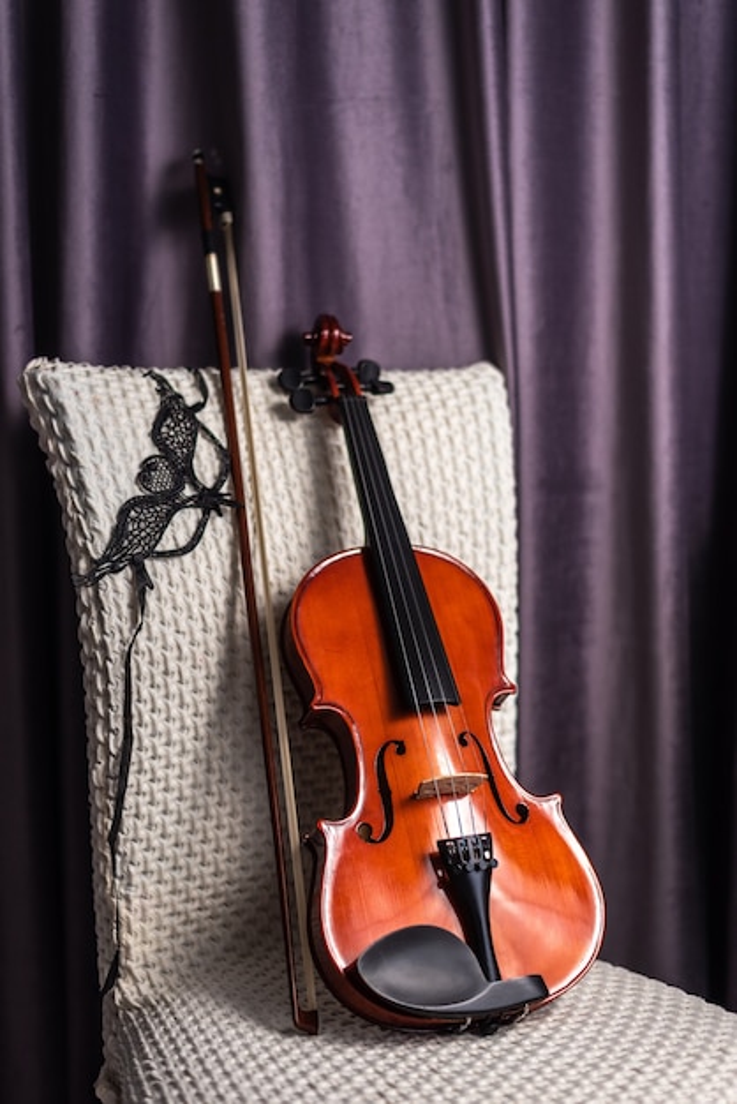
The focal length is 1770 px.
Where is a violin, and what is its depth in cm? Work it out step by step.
Position in the image: (420, 771)
Endpoints: (320, 316), (483, 1030)
Span in pixels = √((483 − 320)² + (1030 − 316)²) = 732 px
Real span ≈ 55.3 cm
Distance from the camera = focal length × real span / span in pixels = 1770 × 55.3 / 732 = 133.7 cm
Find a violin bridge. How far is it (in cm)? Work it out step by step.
Position in the image: (450, 785)
Endpoints: (413, 794), (485, 778)
Span in pixels = √((485 − 413)² + (794 − 778)²) = 74 px
Real span ≈ 5.5 cm
Distance from the camera = focal length × real span / span in pixels = 1770 × 5.5 / 74 = 131.6 cm
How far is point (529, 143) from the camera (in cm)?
172.5
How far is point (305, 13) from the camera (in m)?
1.642
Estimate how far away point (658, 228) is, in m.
1.722
